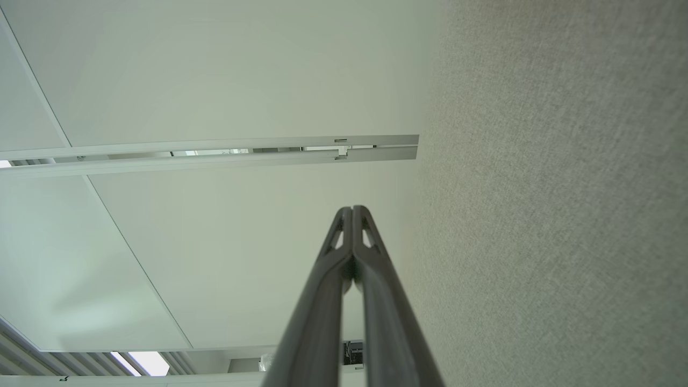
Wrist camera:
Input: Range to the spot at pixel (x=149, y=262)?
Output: 39.0 inches
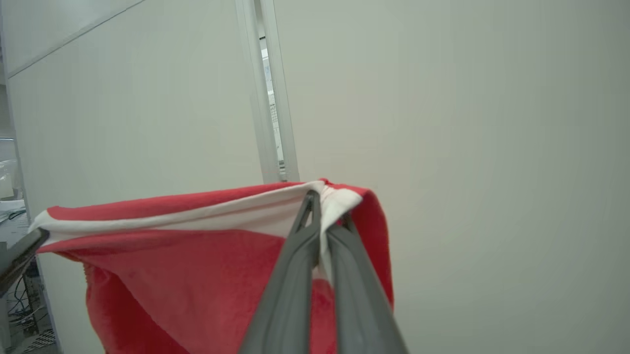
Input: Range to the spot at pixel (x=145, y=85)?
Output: 23.3 inches
